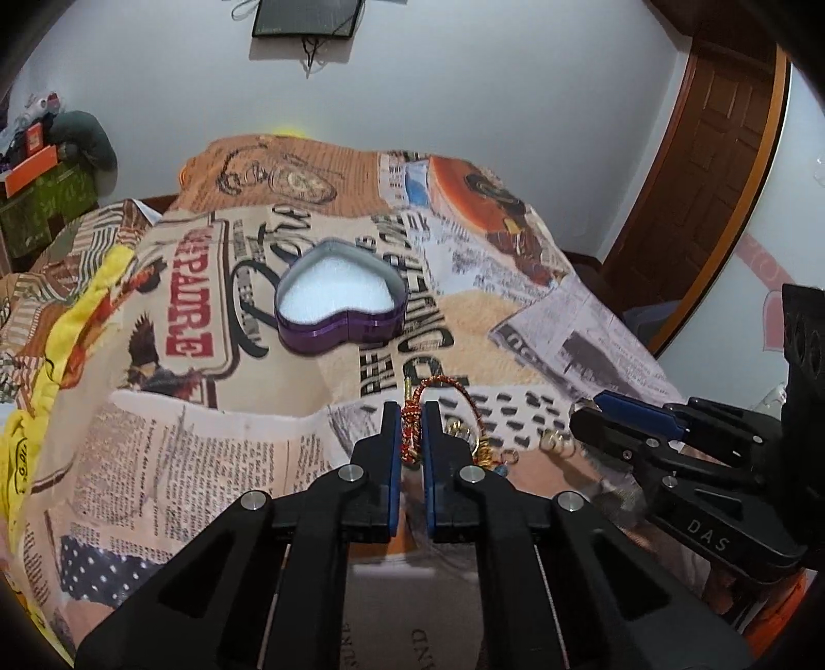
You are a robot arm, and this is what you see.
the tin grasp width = 4.0 inches.
